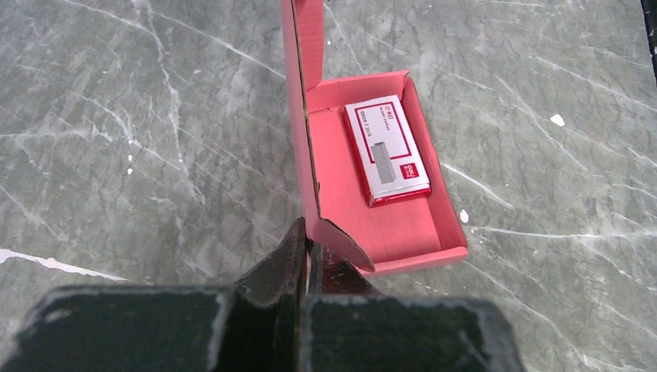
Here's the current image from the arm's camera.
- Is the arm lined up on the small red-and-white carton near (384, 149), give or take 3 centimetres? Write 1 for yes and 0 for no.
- 0
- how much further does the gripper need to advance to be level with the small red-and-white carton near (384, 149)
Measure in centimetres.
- About 7.2 centimetres
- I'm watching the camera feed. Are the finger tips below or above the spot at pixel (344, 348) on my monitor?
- Above
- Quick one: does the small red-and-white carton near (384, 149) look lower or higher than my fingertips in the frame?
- Higher
